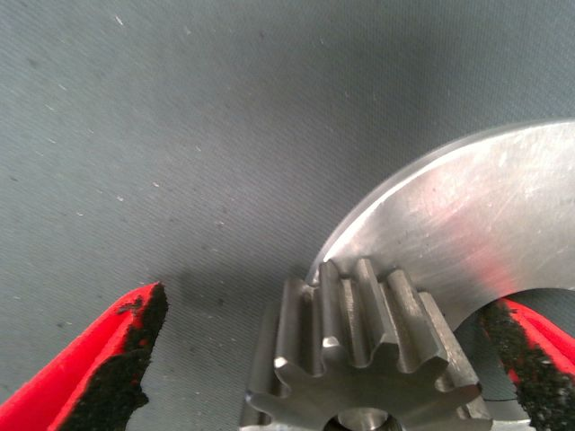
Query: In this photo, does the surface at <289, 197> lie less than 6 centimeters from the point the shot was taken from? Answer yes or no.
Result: no
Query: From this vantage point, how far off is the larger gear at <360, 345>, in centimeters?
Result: around 6.8 centimeters
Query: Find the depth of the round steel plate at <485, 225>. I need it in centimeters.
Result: around 8.6 centimeters
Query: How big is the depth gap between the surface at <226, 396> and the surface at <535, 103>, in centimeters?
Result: around 3.9 centimeters
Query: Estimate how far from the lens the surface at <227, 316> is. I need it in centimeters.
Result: around 11.0 centimeters
